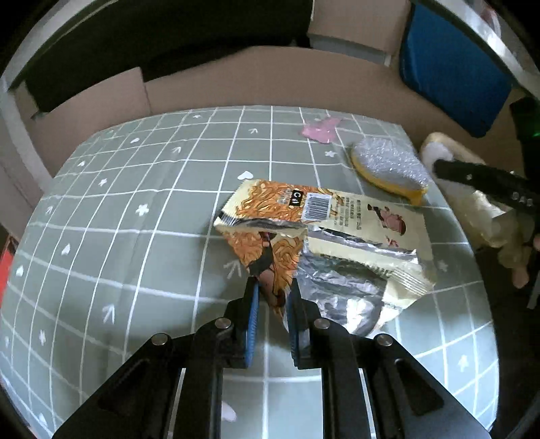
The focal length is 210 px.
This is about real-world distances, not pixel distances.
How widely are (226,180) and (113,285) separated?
137 millimetres

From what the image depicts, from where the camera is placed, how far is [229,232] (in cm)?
13.9

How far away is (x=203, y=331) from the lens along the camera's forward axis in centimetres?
6.9

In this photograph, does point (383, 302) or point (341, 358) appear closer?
point (341, 358)

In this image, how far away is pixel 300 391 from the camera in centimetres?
9.2

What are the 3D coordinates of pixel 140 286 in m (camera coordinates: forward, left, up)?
(0.123, 0.092, -0.042)

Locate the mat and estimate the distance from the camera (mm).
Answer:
(313, 164), 210 mm

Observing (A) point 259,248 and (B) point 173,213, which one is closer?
(A) point 259,248

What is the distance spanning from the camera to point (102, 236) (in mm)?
145

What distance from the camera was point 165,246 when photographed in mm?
144

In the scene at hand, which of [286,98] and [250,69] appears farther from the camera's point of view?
[286,98]

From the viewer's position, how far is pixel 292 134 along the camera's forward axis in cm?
24.8

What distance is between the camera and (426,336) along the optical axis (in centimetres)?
10.5

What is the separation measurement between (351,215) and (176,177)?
0.167m

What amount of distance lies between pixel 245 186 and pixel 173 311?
0.113 meters

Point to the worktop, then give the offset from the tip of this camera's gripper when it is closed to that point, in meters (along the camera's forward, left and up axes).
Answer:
(135, 236), offset (0.017, 0.112, 0.027)

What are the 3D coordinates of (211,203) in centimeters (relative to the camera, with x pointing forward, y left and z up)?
(17.1, 4.9, 2.1)

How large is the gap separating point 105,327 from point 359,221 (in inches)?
8.20

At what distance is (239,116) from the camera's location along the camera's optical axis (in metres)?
0.278
